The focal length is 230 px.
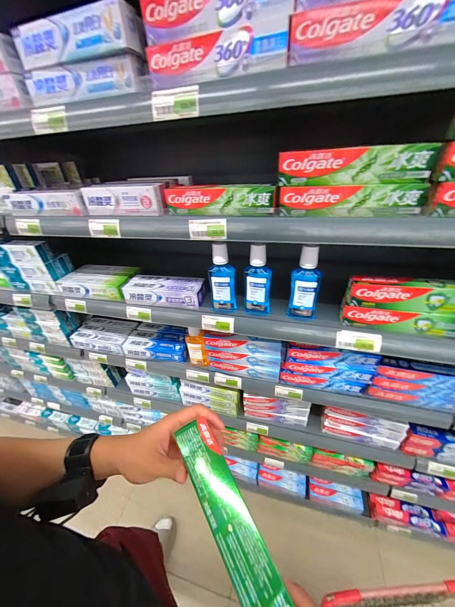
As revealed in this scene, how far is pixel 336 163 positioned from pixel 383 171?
0.234 ft

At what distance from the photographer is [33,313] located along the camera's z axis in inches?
32.96

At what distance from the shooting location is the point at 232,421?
902mm

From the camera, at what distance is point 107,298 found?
0.698 meters

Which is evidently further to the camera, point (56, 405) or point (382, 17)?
point (56, 405)

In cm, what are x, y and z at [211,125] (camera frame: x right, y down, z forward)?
(-4.4, -47.9, 62.6)

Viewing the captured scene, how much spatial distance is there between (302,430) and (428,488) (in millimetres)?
474

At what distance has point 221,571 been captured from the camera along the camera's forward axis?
98.4cm

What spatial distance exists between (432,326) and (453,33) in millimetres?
448

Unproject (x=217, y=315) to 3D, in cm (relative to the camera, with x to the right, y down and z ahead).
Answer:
(-2.7, 3.1, 61.7)

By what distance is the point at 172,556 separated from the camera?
1.035m

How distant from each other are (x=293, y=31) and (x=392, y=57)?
13.1 centimetres

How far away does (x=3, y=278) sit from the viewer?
29.59 inches

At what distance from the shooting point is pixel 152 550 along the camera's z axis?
56.9cm

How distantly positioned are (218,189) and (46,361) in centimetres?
106.1

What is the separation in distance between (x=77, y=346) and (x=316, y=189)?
0.938m

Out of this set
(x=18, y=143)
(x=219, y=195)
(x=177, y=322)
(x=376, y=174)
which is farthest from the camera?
(x=18, y=143)

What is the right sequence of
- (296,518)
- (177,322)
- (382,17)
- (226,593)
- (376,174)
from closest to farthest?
(382,17), (376,174), (177,322), (226,593), (296,518)

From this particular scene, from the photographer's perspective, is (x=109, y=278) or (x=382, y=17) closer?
(x=382, y=17)

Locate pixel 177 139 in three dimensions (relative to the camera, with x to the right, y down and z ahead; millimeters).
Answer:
(-155, -512, 726)

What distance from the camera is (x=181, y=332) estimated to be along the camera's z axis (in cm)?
86.2

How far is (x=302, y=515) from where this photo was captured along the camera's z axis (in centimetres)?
112.7

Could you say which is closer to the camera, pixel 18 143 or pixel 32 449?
pixel 32 449
